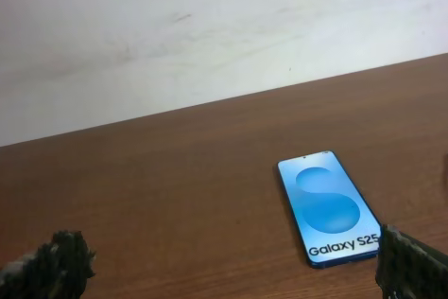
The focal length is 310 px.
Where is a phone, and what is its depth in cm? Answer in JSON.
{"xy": [338, 223], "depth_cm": 29.8}
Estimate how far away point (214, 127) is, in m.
0.538
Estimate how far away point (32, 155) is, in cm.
58.5
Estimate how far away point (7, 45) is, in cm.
55.7
